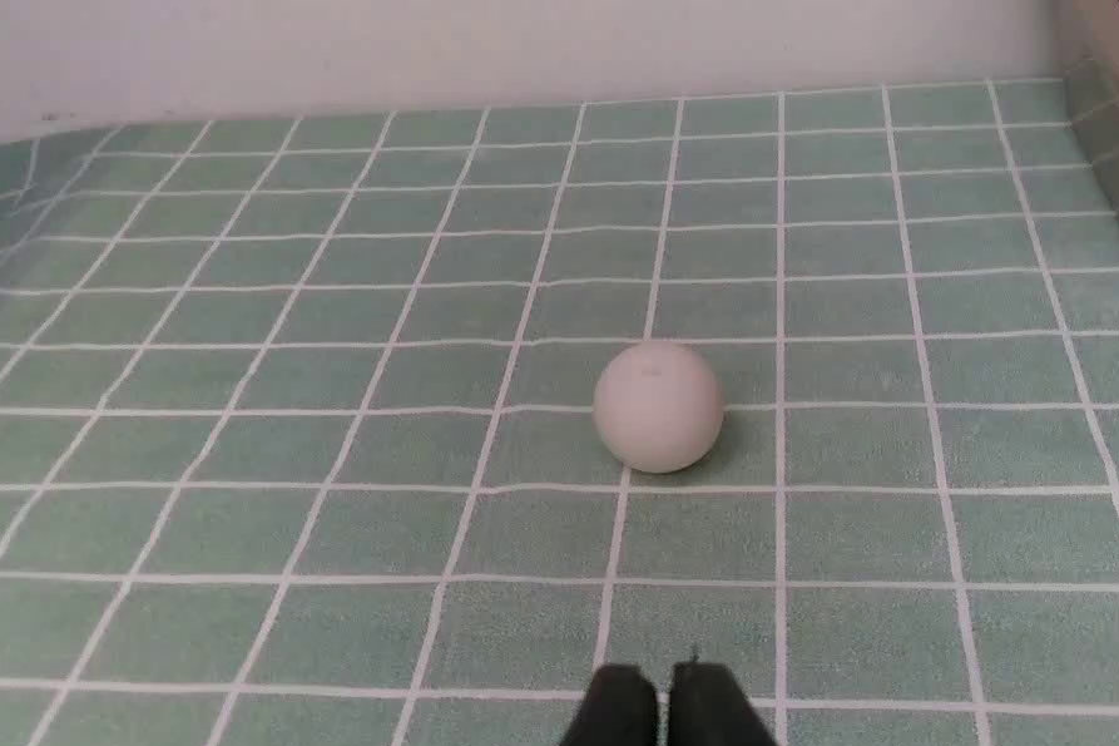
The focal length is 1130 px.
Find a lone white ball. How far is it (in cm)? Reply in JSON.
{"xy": [657, 409], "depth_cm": 40.3}
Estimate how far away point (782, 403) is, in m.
0.458
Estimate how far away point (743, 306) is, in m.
0.509
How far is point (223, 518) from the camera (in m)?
0.439
